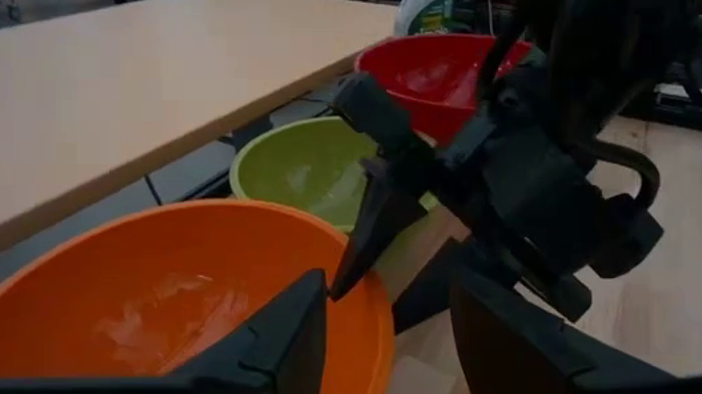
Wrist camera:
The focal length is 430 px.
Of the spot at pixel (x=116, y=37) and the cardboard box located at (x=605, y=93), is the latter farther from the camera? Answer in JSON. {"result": null}
How far would I have to move to get from the spot at pixel (x=556, y=153) to the spot at pixel (x=482, y=358) in a straight line? Measure in cm. Answer in JSON. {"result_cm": 12.6}
Locate an orange bowl with one point. Answer in JSON. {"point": [156, 304]}
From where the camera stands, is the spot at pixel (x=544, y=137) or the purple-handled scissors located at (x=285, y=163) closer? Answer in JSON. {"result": null}
